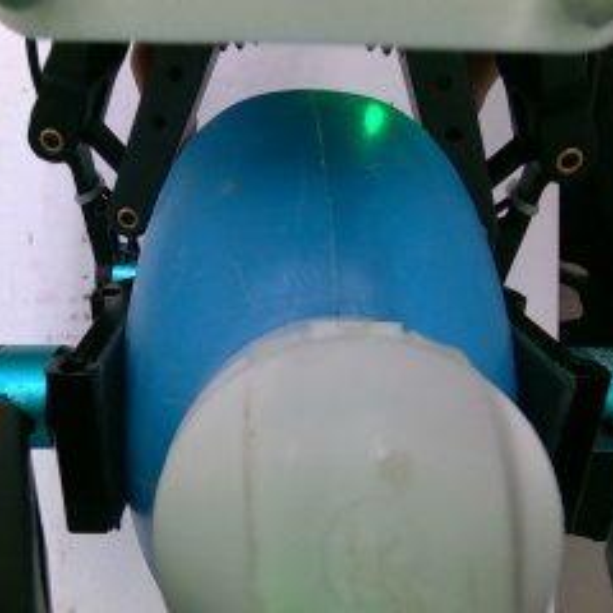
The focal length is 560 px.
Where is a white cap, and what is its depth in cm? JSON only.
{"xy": [358, 486], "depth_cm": 5.4}
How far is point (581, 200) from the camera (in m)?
0.40
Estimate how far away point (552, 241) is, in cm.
28.1
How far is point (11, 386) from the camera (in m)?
0.08
